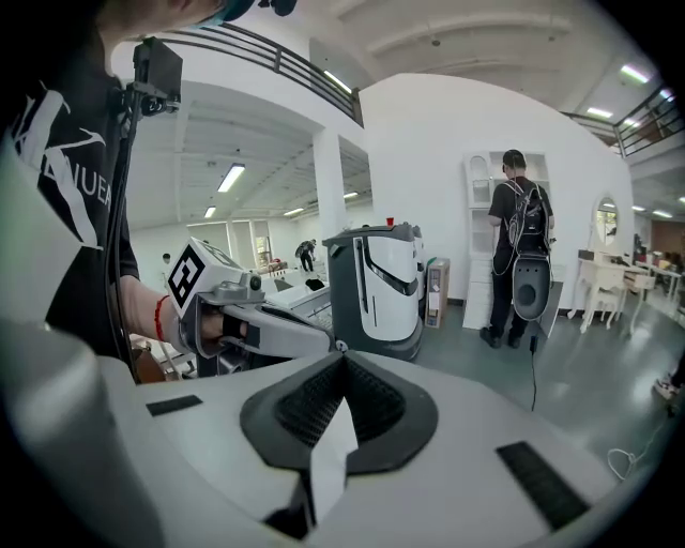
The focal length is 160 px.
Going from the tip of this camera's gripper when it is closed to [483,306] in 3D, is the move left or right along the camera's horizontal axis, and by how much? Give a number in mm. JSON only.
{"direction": "right", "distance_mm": 1422}

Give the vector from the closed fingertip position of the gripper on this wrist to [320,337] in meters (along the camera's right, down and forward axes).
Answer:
(-0.015, 0.007, 0.034)

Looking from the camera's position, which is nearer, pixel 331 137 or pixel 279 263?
pixel 331 137

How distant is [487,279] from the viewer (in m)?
1.271

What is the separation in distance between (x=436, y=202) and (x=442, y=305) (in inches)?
52.83

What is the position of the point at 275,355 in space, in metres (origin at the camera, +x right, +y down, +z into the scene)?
(-0.062, 0.076, 0.129)

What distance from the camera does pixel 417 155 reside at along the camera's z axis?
1.860 metres

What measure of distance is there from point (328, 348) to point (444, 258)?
2272mm

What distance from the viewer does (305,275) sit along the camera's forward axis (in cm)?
583.8

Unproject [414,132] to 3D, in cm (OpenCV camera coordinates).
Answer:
(99.3, -198.1, 176.6)

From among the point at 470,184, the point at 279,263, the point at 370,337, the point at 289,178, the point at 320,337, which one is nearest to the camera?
the point at 320,337

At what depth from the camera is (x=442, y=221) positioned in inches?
75.55

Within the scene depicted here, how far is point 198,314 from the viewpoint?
118 millimetres

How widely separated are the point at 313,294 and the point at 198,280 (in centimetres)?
158.9

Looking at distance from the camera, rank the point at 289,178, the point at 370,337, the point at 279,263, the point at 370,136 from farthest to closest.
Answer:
the point at 279,263, the point at 289,178, the point at 370,136, the point at 370,337

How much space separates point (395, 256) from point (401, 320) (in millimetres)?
477

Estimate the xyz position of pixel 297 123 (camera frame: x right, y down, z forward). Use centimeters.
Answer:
(-53.8, -167.0, 140.6)

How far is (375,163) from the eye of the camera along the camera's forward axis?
2.267m

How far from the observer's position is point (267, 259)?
588.1 centimetres

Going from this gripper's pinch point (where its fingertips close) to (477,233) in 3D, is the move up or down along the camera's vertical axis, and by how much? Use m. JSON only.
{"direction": "up", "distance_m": 0.490}

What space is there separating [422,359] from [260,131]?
10.699 ft

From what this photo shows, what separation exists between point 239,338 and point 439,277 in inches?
66.86

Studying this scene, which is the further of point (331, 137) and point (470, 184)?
point (331, 137)

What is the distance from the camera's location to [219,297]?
136mm

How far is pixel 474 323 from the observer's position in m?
1.417

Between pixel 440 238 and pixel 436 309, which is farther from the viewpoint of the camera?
pixel 440 238

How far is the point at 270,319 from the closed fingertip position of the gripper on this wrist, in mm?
69
